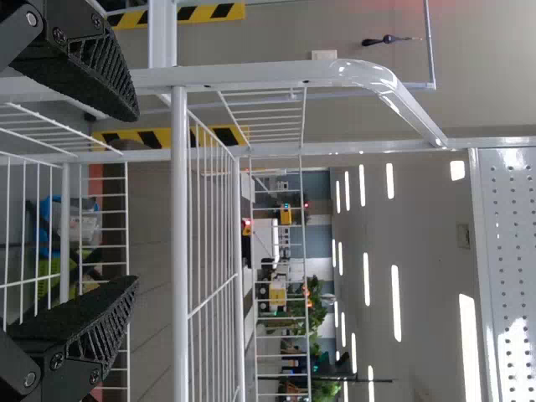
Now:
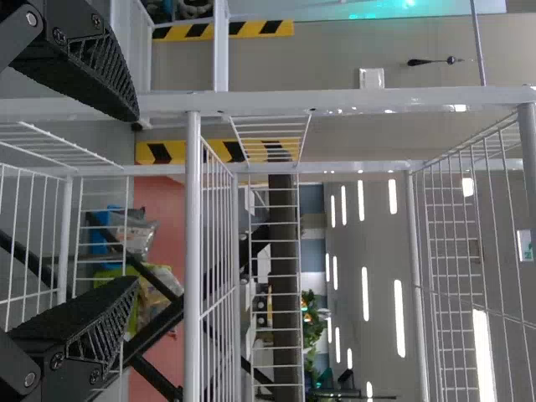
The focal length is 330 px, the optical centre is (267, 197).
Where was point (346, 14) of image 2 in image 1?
out of view
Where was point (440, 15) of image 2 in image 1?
out of view
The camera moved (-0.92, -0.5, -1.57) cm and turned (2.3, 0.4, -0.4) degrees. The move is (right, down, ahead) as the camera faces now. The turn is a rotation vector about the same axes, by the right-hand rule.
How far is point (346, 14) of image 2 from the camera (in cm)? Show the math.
Match in image 1: out of view, so can't triangulate
Estimated depth ≈ 164.3 cm
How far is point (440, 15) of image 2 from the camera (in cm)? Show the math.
Match in image 1: out of view, so can't triangulate
Estimated depth ≈ 160.9 cm
